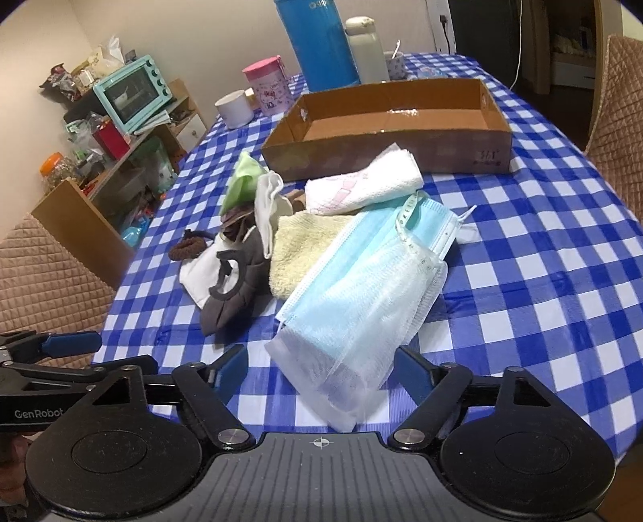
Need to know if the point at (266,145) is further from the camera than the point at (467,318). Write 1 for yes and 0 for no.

1

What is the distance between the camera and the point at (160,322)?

Approx. 343 mm

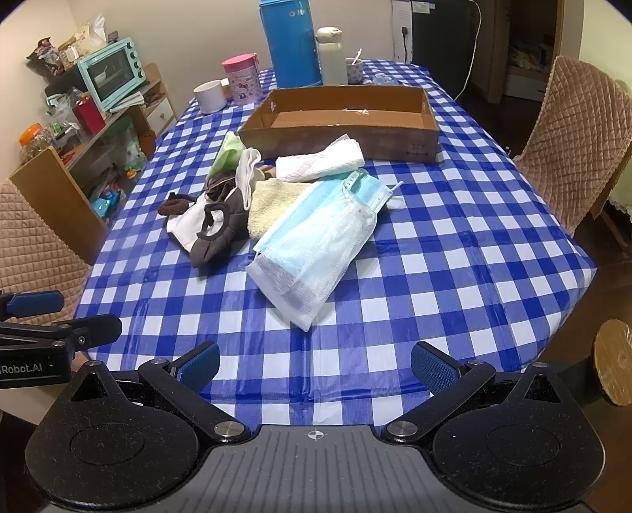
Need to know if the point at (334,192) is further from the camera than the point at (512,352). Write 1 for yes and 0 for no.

1

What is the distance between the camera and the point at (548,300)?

Approx. 279 mm

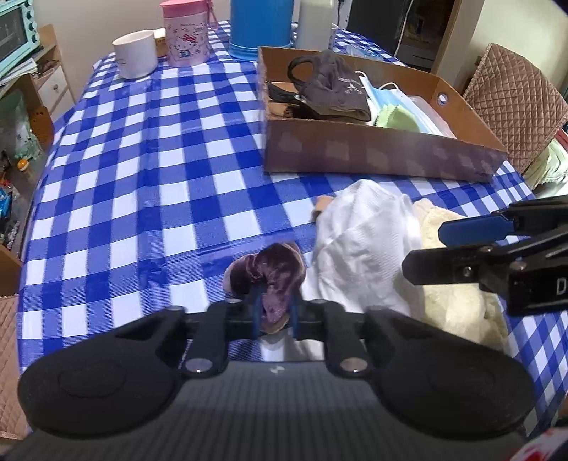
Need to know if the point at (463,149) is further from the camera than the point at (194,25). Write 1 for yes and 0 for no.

0

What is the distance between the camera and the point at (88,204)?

Approx. 229 mm

